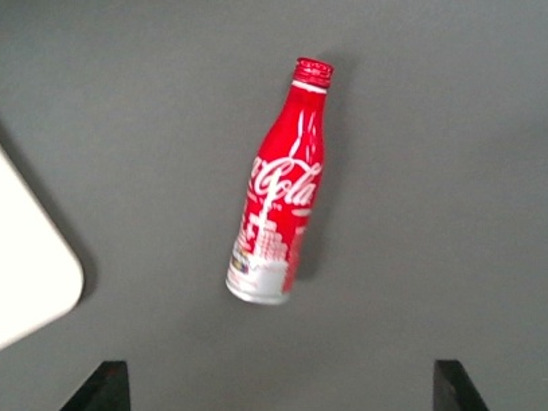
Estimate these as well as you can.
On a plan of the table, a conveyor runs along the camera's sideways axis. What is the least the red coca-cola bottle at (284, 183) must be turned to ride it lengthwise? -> 77°.
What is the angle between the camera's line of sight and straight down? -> 15°.
